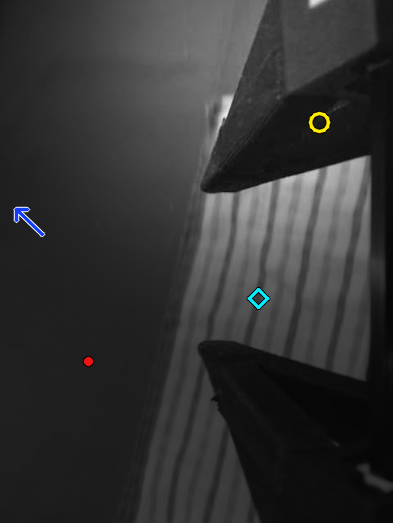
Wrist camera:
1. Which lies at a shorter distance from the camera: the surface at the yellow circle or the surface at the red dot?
the surface at the yellow circle
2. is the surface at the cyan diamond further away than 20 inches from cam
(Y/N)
N
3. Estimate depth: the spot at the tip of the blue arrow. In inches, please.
18.3 inches
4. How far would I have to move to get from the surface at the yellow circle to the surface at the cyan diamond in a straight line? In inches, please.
7.8 inches
